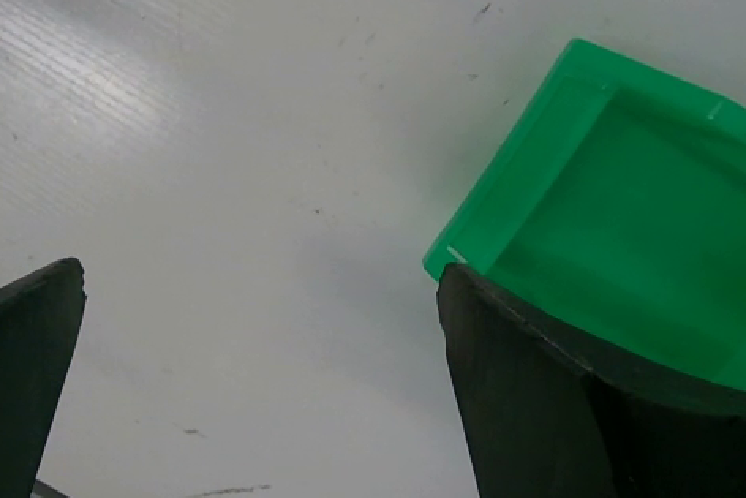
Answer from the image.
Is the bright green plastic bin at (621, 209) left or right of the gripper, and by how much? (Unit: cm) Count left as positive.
-17.0

